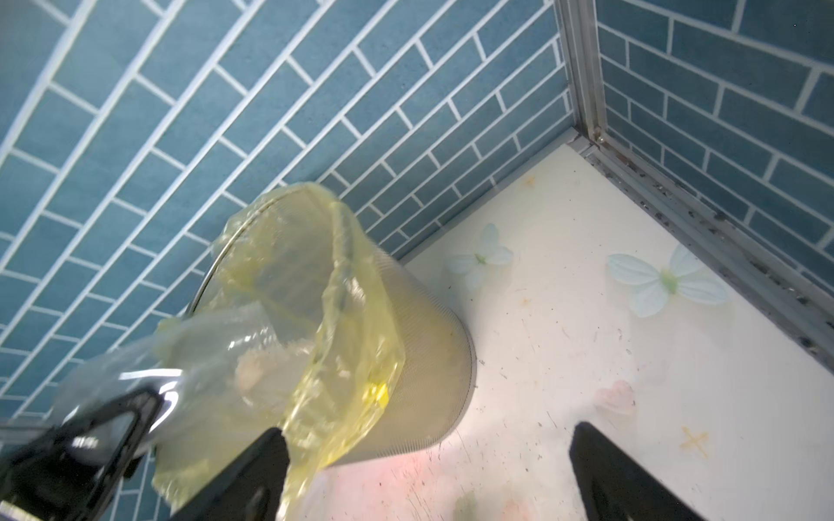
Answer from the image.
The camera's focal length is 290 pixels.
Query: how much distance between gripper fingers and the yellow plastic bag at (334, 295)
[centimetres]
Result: 11.7
